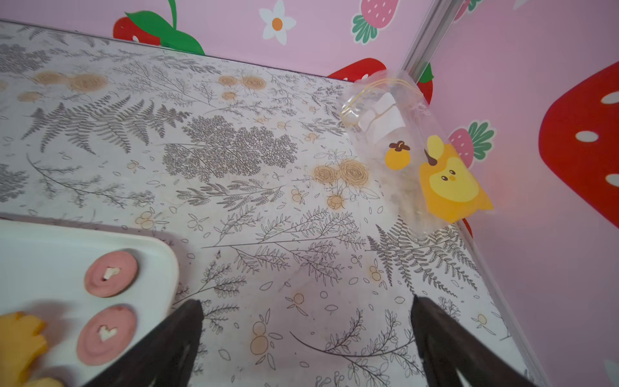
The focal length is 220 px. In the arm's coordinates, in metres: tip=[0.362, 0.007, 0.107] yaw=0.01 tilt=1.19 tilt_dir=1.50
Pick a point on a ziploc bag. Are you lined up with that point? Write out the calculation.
Ziploc bag: at (433, 191)
Going straight down, the gripper lands at: (282, 346)
Error right in the image ≈ 0.155 m
Error up in the image ≈ 0.137 m
Image right, in the arm's axes = (cos(yaw), sin(yaw)) = (cos(0.01), sin(0.01)) = (1.000, 0.010)
Image up, in the arm's axes = (-sin(yaw), cos(yaw)) = (-0.010, 1.000)
Move = error right × image right + error up × image up = 0.155 × (1.000, 0.010) + 0.137 × (-0.010, 1.000) = (0.154, 0.139) m
New position = tip + move = (0.362, 0.007) + (0.154, 0.139) = (0.516, 0.146) m
Distance to move = √(0.154² + 0.139²) = 0.207 m
Lined up (within 0.02 m)? 0.207 ≥ 0.02, so no
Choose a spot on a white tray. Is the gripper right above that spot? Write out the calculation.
White tray: at (48, 255)
Going straight down, the gripper lands at: (282, 346)
Error right in the image ≈ -0.183 m
Error up in the image ≈ 0.047 m
Image right, in the arm's axes = (cos(yaw), sin(yaw)) = (cos(0.01), sin(0.01)) = (1.000, 0.010)
Image up, in the arm's axes = (-sin(yaw), cos(yaw)) = (-0.010, 1.000)
Move = error right × image right + error up × image up = -0.183 × (1.000, 0.010) + 0.047 × (-0.010, 1.000) = (-0.183, 0.045) m
New position = tip + move = (0.362, 0.007) + (-0.183, 0.045) = (0.179, 0.052) m
Distance to move = √((-0.183)² + 0.045²) = 0.188 m
Lined up (within 0.02 m)? 0.188 ≥ 0.02, so no
